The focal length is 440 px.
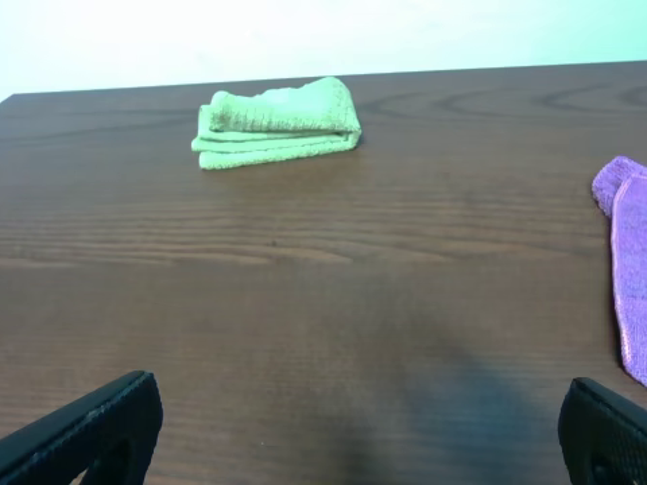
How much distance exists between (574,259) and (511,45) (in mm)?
391

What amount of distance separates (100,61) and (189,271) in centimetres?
46.5

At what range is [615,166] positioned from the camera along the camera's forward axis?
0.358 m

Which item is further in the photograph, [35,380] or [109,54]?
[109,54]

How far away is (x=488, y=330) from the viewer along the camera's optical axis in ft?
0.865

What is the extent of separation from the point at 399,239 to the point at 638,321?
165 millimetres

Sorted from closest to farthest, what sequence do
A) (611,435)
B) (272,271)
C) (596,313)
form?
(611,435) → (596,313) → (272,271)

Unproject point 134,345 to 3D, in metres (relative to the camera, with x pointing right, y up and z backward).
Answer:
(-0.121, -0.067, -0.291)

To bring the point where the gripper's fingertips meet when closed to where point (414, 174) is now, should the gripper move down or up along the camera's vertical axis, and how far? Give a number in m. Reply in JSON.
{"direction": "up", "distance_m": 0.096}

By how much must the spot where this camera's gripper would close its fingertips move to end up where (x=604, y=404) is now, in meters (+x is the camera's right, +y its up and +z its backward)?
(0.045, 0.004, 0.019)

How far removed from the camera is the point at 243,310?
30.1 centimetres

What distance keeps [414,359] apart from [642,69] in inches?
20.17

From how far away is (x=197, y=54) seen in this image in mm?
620

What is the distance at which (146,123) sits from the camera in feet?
1.775

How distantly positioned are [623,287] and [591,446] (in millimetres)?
241

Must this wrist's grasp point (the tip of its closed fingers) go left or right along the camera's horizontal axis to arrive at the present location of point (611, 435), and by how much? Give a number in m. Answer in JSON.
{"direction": "right", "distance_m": 0.045}

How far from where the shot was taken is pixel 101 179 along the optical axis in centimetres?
45.1

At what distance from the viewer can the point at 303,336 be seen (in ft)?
0.917

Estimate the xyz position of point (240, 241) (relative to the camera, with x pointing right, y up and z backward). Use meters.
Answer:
(-0.065, 0.000, -0.355)

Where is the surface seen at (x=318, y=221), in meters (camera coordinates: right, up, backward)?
(-0.003, 0.017, -0.362)

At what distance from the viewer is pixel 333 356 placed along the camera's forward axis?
10.45 inches

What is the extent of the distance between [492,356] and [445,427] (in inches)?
2.11

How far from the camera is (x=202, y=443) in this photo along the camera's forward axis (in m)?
0.237

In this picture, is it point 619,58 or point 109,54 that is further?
point 109,54

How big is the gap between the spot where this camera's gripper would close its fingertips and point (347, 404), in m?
0.157

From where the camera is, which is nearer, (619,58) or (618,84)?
(618,84)

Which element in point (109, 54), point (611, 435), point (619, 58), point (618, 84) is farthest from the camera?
point (109, 54)
